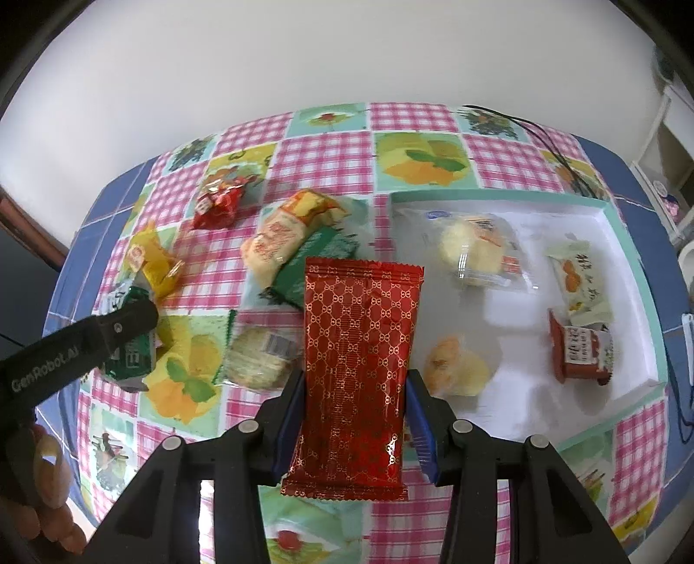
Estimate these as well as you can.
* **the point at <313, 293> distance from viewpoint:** 12.3 cm
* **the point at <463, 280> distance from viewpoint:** 18.3 cm
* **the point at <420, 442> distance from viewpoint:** 8.2 cm
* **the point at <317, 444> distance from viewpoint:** 10.7 cm
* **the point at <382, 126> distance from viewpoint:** 30.8 cm
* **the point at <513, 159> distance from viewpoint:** 26.5 cm
